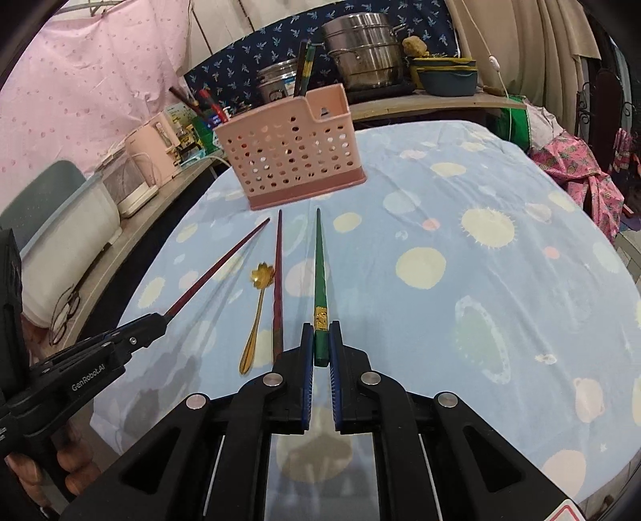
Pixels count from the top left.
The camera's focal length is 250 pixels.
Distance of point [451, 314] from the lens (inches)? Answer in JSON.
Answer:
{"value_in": 6.6}
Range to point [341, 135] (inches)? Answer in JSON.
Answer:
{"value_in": 11.6}
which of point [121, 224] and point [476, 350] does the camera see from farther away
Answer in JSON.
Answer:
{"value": "point [121, 224]"}
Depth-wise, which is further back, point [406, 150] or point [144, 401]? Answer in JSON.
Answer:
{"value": "point [406, 150]"}
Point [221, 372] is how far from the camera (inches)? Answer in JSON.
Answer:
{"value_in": 7.4}
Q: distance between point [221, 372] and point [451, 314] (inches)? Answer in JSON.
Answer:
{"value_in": 7.6}
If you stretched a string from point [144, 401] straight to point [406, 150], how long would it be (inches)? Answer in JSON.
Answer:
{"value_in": 20.6}
